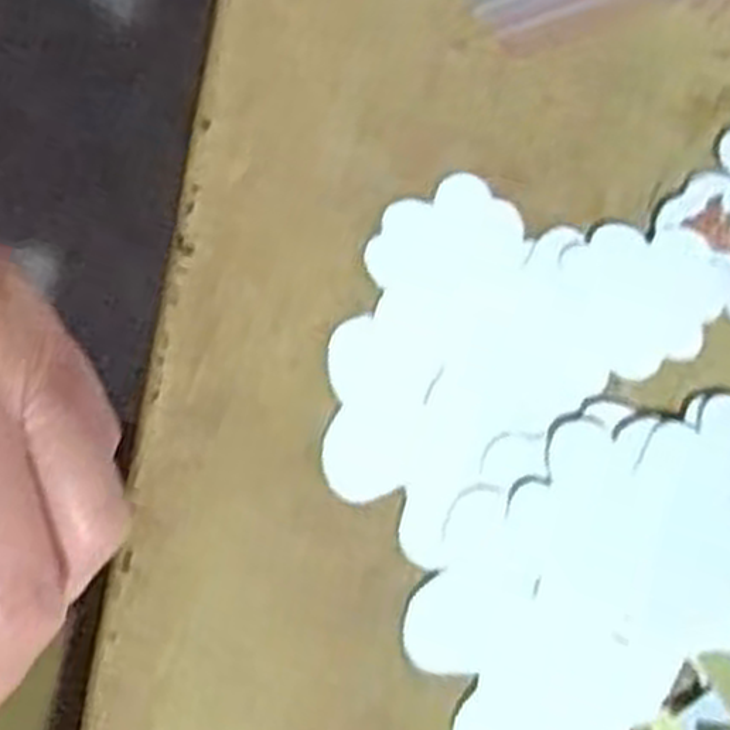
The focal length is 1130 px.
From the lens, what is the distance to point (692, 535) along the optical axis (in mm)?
292

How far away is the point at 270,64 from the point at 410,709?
163 mm

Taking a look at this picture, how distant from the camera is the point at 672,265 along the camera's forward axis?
0.310 meters

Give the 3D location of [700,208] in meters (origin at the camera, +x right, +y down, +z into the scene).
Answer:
(0.087, -0.042, 0.315)

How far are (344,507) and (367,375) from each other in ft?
0.107

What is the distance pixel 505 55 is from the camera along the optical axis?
12.28 inches

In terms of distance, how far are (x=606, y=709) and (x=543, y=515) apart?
4.4cm

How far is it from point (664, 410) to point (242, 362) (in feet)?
0.346

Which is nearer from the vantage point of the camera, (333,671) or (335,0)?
(333,671)

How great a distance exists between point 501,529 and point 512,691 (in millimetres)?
36

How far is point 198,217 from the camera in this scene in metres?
0.282

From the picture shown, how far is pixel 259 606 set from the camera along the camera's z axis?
26.5cm

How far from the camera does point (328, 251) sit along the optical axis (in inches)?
11.40

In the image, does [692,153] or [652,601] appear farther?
[692,153]

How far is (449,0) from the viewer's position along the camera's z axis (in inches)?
12.18

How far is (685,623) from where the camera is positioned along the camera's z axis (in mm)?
287

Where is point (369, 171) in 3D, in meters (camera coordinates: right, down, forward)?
(0.001, -0.051, 0.296)

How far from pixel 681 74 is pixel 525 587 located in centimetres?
14.8

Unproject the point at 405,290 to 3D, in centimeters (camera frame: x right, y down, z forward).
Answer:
(0.9, -1.9, 29.1)

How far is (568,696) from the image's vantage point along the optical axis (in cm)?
27.7

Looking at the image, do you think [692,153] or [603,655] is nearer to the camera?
[603,655]
